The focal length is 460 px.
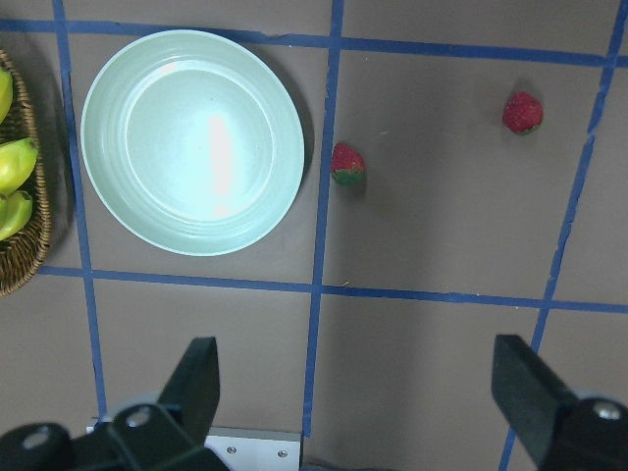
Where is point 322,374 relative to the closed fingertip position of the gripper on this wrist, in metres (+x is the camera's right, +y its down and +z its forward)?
(-0.011, 0.117, 0.348)

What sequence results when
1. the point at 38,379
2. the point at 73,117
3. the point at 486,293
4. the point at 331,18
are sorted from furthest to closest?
the point at 38,379 > the point at 486,293 > the point at 73,117 > the point at 331,18

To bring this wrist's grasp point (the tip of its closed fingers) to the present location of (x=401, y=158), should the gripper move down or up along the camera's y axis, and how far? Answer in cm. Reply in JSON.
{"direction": "up", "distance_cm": 10.9}

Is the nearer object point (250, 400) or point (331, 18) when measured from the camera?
point (331, 18)

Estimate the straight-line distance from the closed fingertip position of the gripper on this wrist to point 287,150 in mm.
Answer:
278

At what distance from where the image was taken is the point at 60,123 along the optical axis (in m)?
0.421

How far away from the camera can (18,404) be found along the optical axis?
533mm

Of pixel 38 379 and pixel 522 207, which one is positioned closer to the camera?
pixel 522 207

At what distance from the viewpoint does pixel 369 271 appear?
0.464m

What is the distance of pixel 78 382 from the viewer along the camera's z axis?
0.519 m

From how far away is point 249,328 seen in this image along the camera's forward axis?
1.606 ft

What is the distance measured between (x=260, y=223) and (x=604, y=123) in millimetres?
325

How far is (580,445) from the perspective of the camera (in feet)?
0.281

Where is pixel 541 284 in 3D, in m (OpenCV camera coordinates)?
(0.222, 0.051, 0.465)

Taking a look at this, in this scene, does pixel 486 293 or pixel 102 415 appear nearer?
pixel 486 293

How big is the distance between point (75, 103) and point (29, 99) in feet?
0.136

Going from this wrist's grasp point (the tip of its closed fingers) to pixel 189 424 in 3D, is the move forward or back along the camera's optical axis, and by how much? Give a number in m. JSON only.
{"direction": "back", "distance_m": 0.046}

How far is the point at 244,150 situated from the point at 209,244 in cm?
9.6

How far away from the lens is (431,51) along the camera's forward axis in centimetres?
39.3

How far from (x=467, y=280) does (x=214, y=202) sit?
263mm

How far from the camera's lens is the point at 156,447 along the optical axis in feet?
0.287

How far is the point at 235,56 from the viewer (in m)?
0.381

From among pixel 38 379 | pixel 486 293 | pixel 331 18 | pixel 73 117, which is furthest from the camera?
pixel 38 379

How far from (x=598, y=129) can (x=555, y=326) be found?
204mm

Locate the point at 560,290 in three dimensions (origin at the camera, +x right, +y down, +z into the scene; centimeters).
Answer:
(24.3, 5.8, 46.7)

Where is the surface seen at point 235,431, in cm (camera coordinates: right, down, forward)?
(-10.1, 23.0, 53.3)

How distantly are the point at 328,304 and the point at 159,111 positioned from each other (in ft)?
0.813
